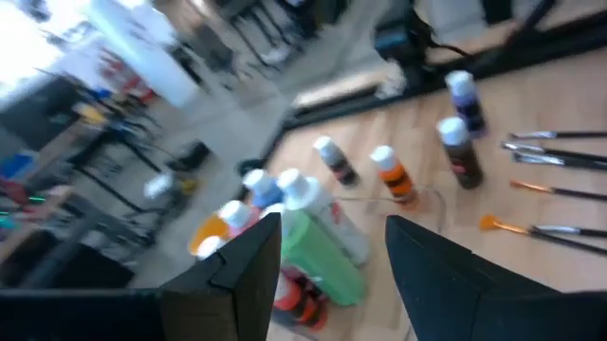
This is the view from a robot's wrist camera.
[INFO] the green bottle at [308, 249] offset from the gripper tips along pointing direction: 17.4 centimeters
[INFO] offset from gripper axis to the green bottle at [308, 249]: left by 0.8 centimeters, down by 12.7 centimeters
